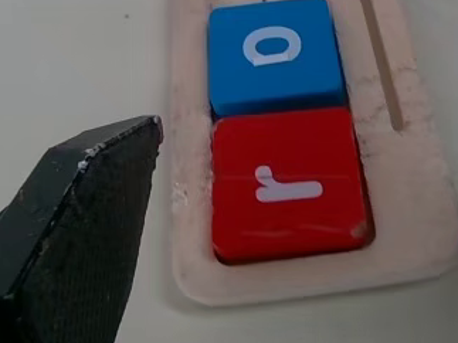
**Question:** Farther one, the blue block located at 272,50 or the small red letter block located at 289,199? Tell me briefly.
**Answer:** Probably the blue block.

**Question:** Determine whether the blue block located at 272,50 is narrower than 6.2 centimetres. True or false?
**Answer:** true

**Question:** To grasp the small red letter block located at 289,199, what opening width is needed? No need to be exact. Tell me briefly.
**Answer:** 3 centimetres

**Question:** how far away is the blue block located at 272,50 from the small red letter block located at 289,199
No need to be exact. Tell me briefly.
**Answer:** 4 centimetres or so.

